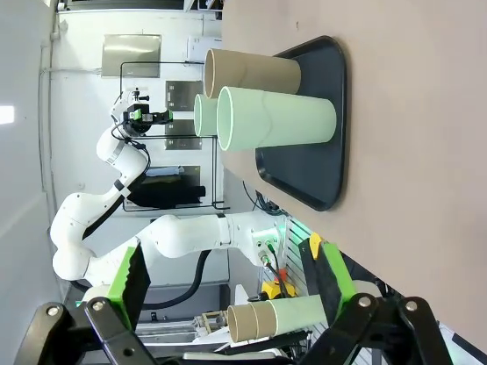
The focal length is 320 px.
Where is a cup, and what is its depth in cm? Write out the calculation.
Location: (254, 118)
Endpoints: (276, 93), (276, 145)
Apparent span = 145 − 93 = 52 px
Real span ≈ 7.0 cm
Distance from the camera = focal length × real span / apparent span = 320 × 7.0 / 52 = 43.1 cm
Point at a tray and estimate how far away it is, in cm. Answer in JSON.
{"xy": [307, 171], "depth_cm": 51.9}
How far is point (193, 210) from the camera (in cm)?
432.3
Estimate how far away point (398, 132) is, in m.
0.319
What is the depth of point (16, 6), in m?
2.482
